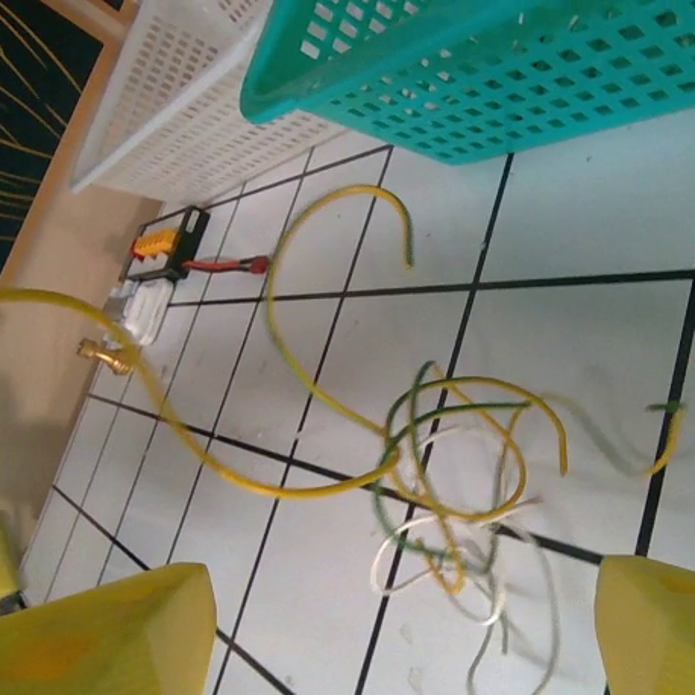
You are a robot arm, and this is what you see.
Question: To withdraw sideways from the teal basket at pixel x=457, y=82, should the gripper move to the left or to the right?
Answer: Left.

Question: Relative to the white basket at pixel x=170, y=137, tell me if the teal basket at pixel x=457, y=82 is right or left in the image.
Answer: Right.

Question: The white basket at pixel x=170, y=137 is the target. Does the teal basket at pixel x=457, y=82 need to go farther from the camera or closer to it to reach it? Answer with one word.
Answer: Farther.

